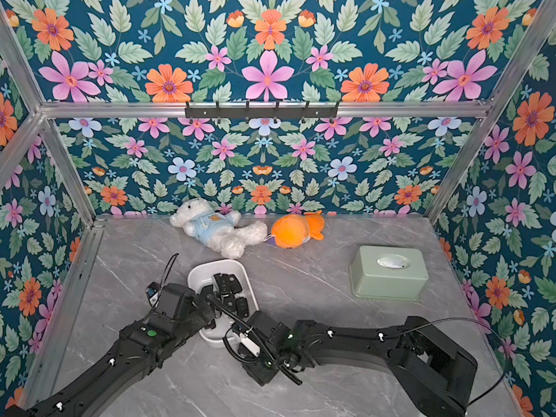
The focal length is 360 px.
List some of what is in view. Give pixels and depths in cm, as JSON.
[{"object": "black flip key", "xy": [226, 284], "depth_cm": 101.4}, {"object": "white plush bear", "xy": [222, 233], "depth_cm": 105.3}, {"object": "green tissue box", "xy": [399, 273], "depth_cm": 97.1}, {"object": "orange plush fish", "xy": [289, 231], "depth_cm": 109.1}]
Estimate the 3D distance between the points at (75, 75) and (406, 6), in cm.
78.8
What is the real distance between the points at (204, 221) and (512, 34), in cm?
88.2
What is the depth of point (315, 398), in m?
0.852
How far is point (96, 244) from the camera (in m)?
1.178
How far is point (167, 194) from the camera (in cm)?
119.2
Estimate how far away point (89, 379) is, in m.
0.502
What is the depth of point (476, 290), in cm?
104.4
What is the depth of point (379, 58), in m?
0.856
